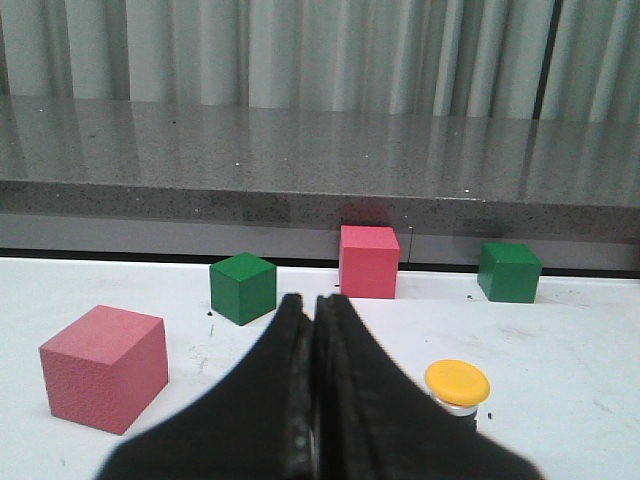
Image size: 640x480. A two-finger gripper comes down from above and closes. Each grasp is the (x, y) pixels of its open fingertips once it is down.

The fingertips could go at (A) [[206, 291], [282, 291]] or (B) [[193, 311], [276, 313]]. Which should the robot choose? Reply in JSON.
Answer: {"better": "A", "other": "slips"}

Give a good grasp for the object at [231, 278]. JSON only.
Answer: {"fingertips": [[204, 309], [278, 279]]}

